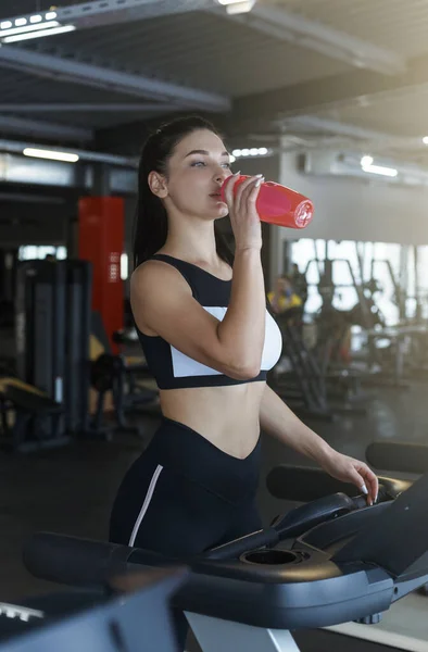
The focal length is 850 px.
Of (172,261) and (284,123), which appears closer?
(172,261)

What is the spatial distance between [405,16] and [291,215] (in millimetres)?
4896

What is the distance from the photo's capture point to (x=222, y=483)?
132 centimetres

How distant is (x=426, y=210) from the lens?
47.6 feet

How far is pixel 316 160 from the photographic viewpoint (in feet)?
35.1

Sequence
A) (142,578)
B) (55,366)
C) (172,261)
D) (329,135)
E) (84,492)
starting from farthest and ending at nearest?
(329,135)
(55,366)
(84,492)
(172,261)
(142,578)

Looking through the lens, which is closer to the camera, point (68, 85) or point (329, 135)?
point (68, 85)

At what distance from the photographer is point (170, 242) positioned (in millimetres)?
1417

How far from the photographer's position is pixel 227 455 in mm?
1332

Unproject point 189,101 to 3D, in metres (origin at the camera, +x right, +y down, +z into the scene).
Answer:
(-0.22, -2.06, 7.79)

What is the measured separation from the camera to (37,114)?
9.18 m

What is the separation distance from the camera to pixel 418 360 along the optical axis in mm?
10961

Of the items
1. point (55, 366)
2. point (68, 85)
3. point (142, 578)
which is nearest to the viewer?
point (142, 578)

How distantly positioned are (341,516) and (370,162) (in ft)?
30.7

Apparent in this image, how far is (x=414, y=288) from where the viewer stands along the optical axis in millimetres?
13570

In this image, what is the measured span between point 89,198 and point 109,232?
0.58m

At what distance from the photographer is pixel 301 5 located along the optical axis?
17.3 feet

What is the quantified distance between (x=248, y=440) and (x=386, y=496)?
0.82ft

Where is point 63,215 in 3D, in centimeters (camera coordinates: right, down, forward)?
(-308, -226, 1736)

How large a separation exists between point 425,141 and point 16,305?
4567 millimetres

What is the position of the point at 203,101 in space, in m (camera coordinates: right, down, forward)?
(-0.10, -2.08, 7.86)

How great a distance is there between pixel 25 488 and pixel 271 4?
3.19 m

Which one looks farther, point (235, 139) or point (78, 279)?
point (235, 139)
